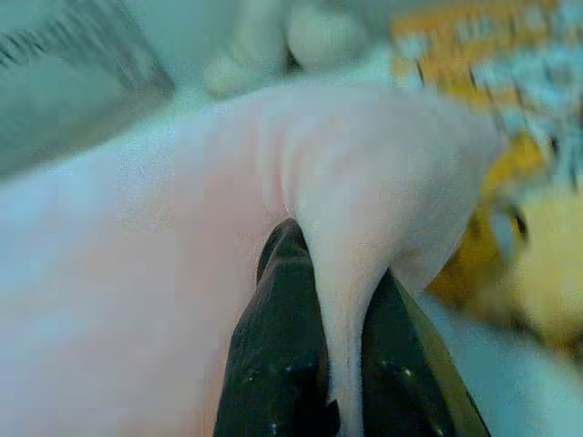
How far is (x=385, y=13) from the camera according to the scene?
3.141 feet

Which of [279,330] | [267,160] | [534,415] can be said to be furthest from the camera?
[534,415]

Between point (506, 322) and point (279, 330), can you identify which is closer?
point (279, 330)

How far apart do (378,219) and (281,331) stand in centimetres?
2.7

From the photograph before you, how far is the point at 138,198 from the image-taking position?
12.0cm

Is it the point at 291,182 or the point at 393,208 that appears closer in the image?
the point at 393,208

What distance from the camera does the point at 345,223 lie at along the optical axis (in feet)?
0.226

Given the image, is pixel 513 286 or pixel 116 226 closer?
pixel 116 226

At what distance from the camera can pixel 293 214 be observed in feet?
0.311

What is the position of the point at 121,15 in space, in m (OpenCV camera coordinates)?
(-0.524, -0.616, 1.147)

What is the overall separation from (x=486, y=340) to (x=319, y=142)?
0.697ft

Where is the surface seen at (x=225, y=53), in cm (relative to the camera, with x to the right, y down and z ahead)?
(-17.2, -42.5, 97.5)

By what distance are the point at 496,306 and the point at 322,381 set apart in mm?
237

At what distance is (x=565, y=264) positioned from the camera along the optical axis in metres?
0.239

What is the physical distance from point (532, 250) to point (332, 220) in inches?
9.87

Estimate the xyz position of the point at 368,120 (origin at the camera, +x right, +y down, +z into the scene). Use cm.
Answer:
(2.1, -2.6, 10.2)

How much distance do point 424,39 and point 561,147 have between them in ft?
1.858

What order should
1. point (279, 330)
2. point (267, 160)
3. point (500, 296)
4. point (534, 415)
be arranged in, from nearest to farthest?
point (279, 330)
point (267, 160)
point (534, 415)
point (500, 296)

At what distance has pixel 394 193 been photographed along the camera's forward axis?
0.245ft

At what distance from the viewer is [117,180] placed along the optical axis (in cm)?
12.1

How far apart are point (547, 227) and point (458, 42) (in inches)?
25.07

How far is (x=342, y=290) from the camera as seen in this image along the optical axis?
6.2 cm

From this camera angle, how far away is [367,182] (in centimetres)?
7.6
